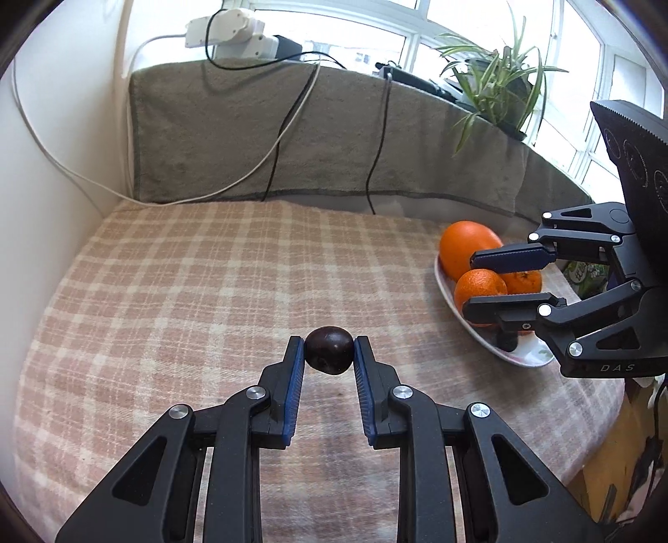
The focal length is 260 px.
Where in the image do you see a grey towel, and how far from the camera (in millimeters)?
[292,138], 295 millimeters

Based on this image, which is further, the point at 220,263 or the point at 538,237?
the point at 220,263

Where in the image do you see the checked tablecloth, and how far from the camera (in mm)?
[208, 292], 204 mm

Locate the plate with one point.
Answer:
(493, 346)

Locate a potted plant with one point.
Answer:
(496,79)

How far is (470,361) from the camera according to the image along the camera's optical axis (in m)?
0.197

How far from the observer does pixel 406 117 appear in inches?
11.42

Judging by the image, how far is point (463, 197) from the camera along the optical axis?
38.6 cm

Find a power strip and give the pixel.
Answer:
(234, 29)

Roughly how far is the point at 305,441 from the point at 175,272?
0.605 feet

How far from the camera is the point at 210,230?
0.267 meters

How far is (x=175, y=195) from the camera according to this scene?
315 millimetres

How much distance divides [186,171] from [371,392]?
1.169ft

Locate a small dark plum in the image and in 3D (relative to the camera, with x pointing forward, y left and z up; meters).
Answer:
(328, 350), at (0.113, 0.000, -0.033)

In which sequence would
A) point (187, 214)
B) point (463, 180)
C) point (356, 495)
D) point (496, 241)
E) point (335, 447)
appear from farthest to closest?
1. point (463, 180)
2. point (187, 214)
3. point (496, 241)
4. point (335, 447)
5. point (356, 495)

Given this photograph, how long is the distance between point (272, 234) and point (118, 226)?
20.9cm

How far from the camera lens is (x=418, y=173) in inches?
13.92

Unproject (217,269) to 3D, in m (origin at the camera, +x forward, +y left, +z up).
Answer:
(0.226, 0.105, 0.008)

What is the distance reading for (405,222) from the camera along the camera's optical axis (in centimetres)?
36.7

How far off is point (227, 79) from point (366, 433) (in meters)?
0.350

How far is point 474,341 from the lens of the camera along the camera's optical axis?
215mm

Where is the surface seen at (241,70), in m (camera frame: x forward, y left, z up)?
(0.217, 0.103, 0.245)

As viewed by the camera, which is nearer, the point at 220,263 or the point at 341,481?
the point at 341,481
